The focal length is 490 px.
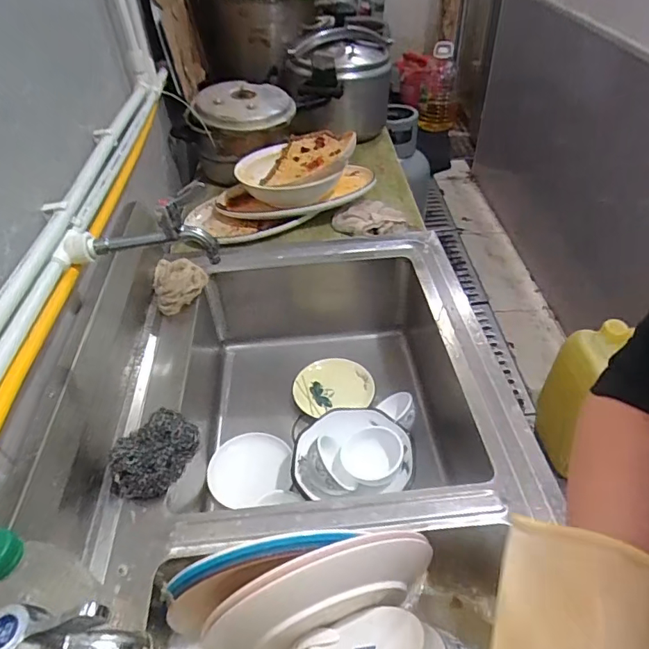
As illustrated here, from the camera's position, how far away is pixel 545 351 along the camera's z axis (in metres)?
1.88

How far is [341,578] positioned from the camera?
491mm

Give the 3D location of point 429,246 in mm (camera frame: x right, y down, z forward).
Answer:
(216, -160, 1008)

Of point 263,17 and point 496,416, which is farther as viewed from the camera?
point 263,17

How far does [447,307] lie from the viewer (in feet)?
2.79

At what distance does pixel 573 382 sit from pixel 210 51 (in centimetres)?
161.9

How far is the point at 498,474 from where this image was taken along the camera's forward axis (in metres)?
0.61

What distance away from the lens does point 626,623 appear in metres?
0.24

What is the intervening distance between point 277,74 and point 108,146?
0.98 meters

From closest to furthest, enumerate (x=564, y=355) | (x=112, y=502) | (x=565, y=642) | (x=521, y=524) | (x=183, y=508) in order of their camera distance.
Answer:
(x=565, y=642)
(x=521, y=524)
(x=112, y=502)
(x=183, y=508)
(x=564, y=355)

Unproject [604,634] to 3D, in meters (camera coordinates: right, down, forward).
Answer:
(0.138, 0.153, 0.243)

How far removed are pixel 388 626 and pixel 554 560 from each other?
309 mm

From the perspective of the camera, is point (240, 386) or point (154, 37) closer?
point (240, 386)

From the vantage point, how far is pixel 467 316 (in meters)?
0.83

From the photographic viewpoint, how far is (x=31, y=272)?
0.55m

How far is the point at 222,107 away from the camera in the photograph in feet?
4.06

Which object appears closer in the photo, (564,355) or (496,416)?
(496,416)

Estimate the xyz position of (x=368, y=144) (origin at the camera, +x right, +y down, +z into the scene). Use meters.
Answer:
(0.146, -0.594, 1.623)

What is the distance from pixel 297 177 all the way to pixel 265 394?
520 millimetres

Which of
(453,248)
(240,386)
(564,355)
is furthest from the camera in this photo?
(453,248)

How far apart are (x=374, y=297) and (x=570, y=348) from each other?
2.384 feet

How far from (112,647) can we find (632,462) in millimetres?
316

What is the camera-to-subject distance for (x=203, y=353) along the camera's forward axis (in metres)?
1.07
